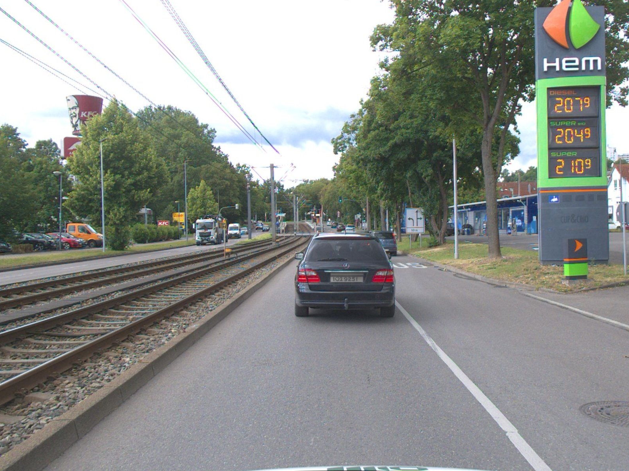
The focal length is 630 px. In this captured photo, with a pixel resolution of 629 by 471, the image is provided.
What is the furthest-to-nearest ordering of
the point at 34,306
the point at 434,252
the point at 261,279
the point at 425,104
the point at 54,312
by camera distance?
the point at 434,252, the point at 425,104, the point at 261,279, the point at 34,306, the point at 54,312

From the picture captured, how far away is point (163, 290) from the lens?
16.1 metres

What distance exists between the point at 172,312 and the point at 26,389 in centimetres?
539

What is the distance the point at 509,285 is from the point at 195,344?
36.3ft

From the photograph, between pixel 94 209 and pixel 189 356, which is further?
pixel 94 209

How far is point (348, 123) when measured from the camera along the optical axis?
250 ft

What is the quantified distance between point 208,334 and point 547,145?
43.9ft

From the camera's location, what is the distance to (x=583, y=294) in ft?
47.1

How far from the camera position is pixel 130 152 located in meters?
51.9

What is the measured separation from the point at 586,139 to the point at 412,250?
21.6m

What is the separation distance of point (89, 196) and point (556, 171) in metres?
41.8

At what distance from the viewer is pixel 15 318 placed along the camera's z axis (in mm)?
10900

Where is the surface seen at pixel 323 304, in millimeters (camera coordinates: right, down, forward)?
(150, 1066, 10271)

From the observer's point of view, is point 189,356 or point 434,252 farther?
point 434,252

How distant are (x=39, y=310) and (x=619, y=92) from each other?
22.5 metres

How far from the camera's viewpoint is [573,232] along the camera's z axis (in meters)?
18.7

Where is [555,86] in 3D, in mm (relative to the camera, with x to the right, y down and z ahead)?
(7253, -4285, 18788)

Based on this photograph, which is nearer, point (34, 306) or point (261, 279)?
point (34, 306)

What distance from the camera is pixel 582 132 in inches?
744

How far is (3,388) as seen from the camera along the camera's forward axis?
6328mm

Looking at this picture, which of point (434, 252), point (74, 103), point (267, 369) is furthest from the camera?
point (74, 103)

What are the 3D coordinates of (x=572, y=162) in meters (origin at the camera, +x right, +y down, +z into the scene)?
(7.85, -2.11, 18.91)

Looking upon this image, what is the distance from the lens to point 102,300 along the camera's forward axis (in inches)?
551
